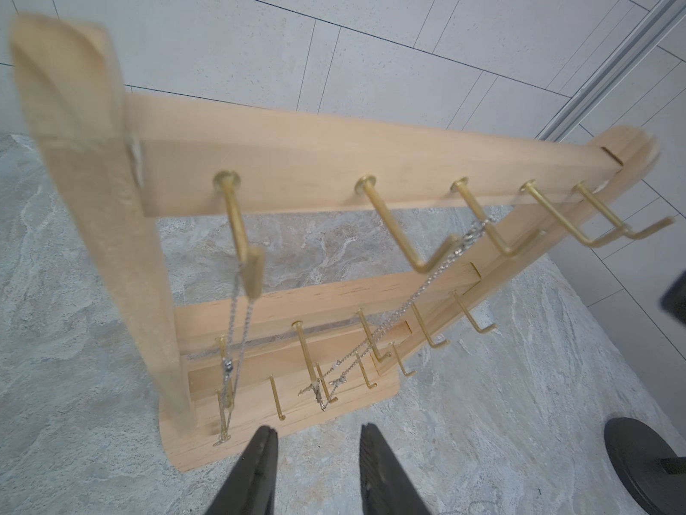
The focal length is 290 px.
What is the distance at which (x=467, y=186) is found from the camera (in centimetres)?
11.5

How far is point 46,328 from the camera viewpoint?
239 mm

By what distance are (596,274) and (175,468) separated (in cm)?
75.3

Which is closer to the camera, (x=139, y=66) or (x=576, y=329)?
(x=139, y=66)

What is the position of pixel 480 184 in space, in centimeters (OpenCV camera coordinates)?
(5.4, -2.6, 11.9)

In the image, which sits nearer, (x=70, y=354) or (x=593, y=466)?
(x=70, y=354)

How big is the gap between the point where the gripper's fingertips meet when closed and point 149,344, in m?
0.071

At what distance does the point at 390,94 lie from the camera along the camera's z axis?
1.686 feet

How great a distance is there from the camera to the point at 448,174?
0.106 metres

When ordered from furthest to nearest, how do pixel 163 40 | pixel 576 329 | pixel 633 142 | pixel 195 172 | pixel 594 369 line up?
pixel 576 329 > pixel 594 369 > pixel 163 40 > pixel 633 142 > pixel 195 172

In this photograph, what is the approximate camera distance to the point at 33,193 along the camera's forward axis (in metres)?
0.304

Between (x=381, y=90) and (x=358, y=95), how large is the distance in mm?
40

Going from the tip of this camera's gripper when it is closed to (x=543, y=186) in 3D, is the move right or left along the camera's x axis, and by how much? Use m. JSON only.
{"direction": "right", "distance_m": 0.100}

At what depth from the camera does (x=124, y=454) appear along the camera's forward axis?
21.3cm

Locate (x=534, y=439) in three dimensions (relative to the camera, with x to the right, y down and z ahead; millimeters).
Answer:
(236, 211, 369)

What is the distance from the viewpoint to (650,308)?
1.774 ft

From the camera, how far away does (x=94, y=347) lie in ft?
0.805

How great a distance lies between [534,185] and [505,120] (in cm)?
59.4

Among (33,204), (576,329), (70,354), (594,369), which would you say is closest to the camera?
(70,354)

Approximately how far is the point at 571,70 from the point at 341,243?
53.7 centimetres

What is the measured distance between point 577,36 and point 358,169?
66.7 centimetres

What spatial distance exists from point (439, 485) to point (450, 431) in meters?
0.055

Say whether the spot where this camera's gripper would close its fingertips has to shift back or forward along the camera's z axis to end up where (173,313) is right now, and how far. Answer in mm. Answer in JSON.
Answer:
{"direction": "forward", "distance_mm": 18}

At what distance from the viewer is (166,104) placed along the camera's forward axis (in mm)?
62

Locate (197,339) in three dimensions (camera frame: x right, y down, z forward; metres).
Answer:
(-0.067, 0.035, 0.125)

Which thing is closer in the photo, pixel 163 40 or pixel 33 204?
pixel 33 204

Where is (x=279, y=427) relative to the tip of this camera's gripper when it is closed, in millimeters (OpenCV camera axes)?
(-53, 98, 171)
